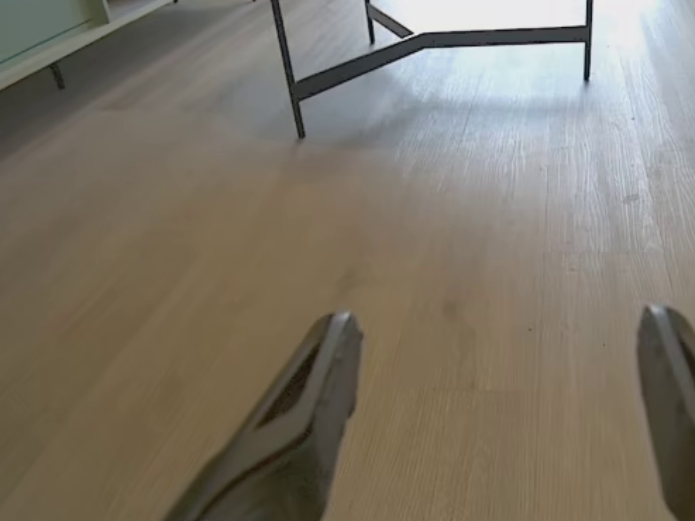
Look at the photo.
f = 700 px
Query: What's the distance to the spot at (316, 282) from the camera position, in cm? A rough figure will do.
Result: 105cm
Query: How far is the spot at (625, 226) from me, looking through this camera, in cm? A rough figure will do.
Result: 103cm
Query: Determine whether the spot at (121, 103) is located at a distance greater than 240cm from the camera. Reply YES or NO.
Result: NO
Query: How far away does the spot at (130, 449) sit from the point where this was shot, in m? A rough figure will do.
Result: 0.85m
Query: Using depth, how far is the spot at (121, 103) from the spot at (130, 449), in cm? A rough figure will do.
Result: 120cm
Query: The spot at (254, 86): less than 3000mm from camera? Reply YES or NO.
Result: YES
